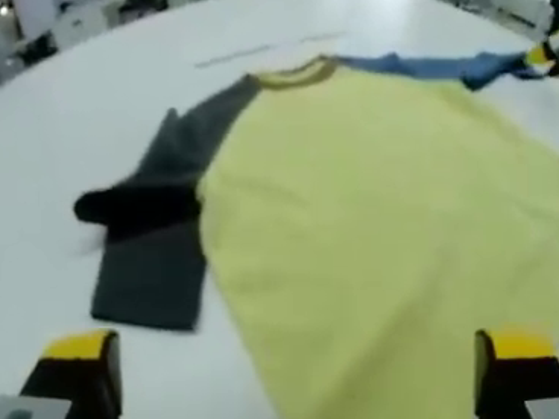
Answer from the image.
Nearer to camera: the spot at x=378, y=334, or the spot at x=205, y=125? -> spot at x=378, y=334
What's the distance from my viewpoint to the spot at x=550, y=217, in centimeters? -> 20.8
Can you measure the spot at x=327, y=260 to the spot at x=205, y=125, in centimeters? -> 20.9
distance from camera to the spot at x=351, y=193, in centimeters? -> 25.1
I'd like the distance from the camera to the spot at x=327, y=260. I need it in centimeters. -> 21.4
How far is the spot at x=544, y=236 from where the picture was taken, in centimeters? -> 19.8
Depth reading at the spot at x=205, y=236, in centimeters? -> 23.5
